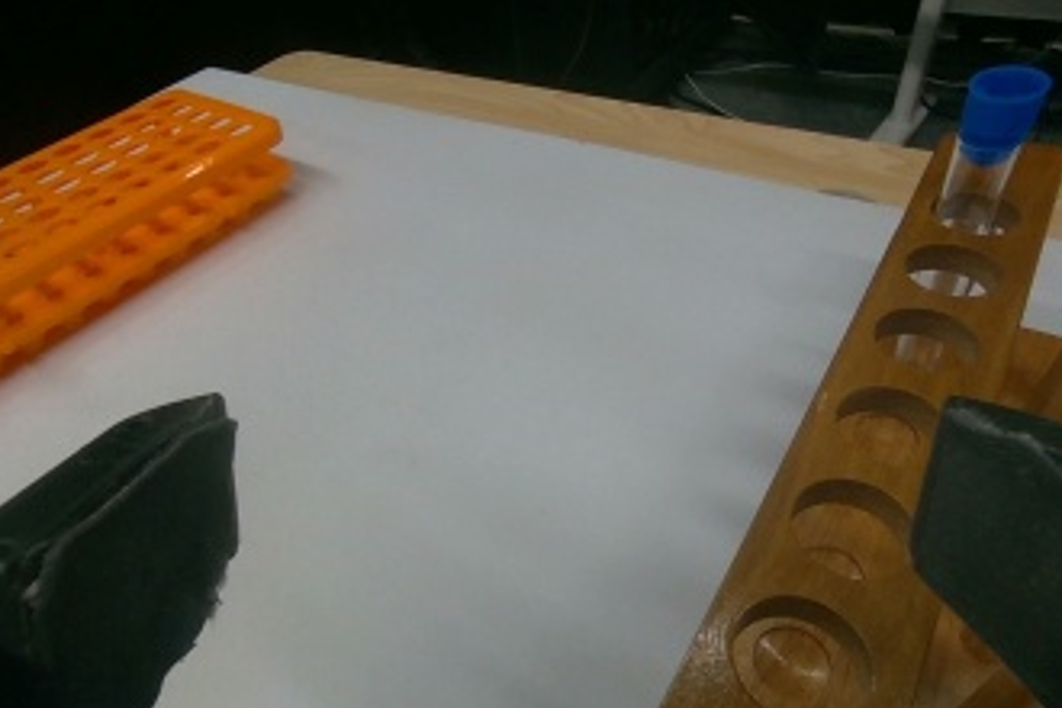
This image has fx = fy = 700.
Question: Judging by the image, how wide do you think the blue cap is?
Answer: 1.6 cm

